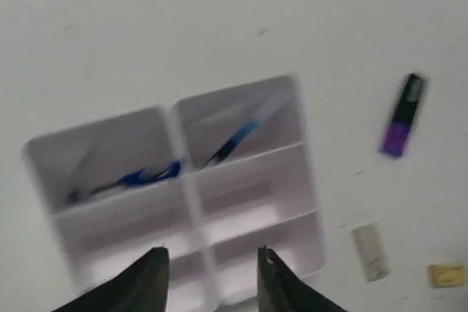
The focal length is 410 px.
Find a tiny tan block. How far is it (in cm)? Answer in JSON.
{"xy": [444, 274], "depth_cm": 41.5}
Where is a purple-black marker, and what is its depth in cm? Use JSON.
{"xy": [394, 144], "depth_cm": 43.4}
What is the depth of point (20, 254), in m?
0.36
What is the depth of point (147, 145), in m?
0.30
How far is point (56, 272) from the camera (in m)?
0.36
